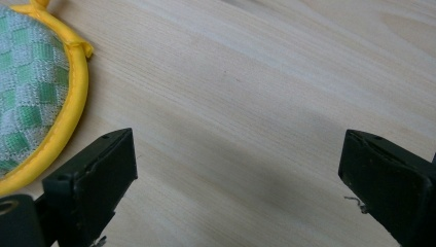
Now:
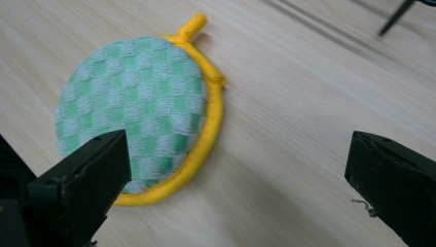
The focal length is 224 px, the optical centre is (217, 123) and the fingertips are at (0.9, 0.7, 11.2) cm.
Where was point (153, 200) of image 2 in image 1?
[16, 184]
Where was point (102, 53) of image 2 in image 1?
out of view
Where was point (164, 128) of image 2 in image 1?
[8, 103]
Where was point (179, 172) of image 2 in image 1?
[41, 148]
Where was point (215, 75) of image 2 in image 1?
[73, 41]
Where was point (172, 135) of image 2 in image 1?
[16, 108]
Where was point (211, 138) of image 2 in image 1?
[76, 107]
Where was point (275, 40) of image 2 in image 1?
out of view
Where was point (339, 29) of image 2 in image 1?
out of view
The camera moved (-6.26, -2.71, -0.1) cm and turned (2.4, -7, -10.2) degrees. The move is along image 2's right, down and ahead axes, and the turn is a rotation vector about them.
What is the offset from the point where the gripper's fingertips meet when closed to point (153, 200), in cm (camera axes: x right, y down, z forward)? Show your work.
In image 1: (16, 184)
Lens distortion: small
Corrected for the turn = (16, 184) rotated by (-2.4, 7, 10.2) degrees = (52, 157)
Disparity in x = 52 - 153 = -101 px
Pixels from centre = 52 - 217 = -165 px
Depth = (focal length * move right - pixels from centre * move ahead) / disparity = (224 * (-6.26) - (-165) * (-0.1)) / (-101) = (-1402.24 - 16.5) / (-101) = -1418.74 / (-101) = 14.0 cm
Right of the camera = (x - centre x) * depth / focal length = (153 - 217) * 14.0 / 224 = -4.0 cm
Down from the camera = (y - centre y) * depth / focal length = (200 - 123) * 14.0 / 224 = 4.8 cm
Offset = (right, down, depth) - fingertips = (-4.0, 4.8, 14.0) - (0.9, 0.7, 11.2) = (-4.9, 4.1, 2.8) cm
Between the fingers? no
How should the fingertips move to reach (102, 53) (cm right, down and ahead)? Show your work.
In image 1: out of view, so can't triangulate
Depth: about 15.5 cm
Right of the camera = (x - centre x) * depth / focal length = (102 - 217) * 15.5 / 224 = -8.0 cm
Down from the camera = (y - centre y) * depth / focal length = (53 - 123) * 15.5 / 224 = -4.8 cm
Offset = (right, down, depth) - fingertips = (-8.0, -4.8, 15.5) - (0.9, 0.7, 11.2) = (-8.9, -5.5, 4.3) cm
Between the fingers? no
